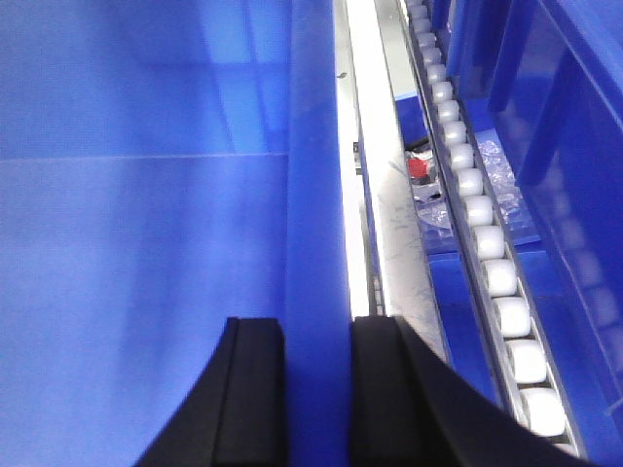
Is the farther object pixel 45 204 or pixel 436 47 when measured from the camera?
pixel 436 47

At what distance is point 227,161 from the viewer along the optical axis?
33.3 centimetres

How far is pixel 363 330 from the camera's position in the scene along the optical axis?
10.0 centimetres

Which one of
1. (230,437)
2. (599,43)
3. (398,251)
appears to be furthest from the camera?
(398,251)

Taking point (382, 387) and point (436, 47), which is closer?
point (382, 387)

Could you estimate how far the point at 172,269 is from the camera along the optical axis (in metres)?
0.296

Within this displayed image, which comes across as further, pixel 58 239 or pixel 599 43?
pixel 58 239

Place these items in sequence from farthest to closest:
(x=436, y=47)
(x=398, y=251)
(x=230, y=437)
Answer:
1. (x=436, y=47)
2. (x=398, y=251)
3. (x=230, y=437)

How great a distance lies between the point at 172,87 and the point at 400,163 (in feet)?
0.719

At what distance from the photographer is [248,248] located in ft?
0.992

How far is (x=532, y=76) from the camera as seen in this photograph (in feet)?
1.190

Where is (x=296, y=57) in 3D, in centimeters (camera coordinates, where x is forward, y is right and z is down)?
(18.0, -0.5, -6.2)

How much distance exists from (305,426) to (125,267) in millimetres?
236

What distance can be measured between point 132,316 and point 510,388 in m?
0.260

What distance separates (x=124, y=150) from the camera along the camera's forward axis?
0.331 meters

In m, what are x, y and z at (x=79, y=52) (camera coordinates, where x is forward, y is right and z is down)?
(0.256, -0.123, -0.091)

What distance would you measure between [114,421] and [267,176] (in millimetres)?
173

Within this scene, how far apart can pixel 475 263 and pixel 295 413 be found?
13.59 inches

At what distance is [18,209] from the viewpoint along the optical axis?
0.321m

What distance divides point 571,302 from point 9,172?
1.271ft

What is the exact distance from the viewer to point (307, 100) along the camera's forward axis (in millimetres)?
163

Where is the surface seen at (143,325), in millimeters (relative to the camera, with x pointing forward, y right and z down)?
(279, -96, 61)

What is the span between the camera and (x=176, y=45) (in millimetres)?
254
